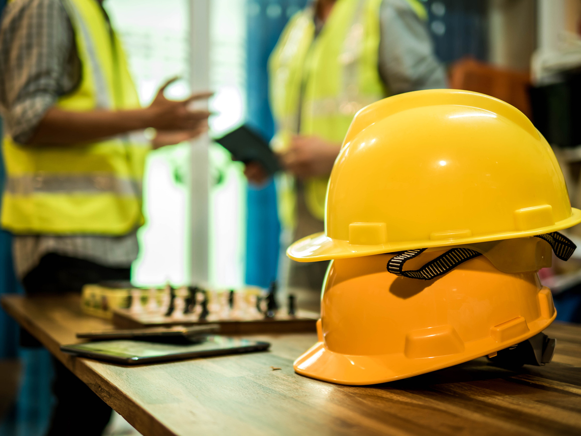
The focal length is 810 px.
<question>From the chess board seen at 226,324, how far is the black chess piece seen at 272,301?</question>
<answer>Roughly 9.6 cm in a straight line.</answer>
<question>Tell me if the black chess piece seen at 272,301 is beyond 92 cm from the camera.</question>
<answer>Yes.</answer>
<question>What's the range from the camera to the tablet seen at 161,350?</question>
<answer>Maybe 99.1 cm.</answer>
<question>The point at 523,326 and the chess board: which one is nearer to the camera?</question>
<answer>I'd say the point at 523,326.</answer>
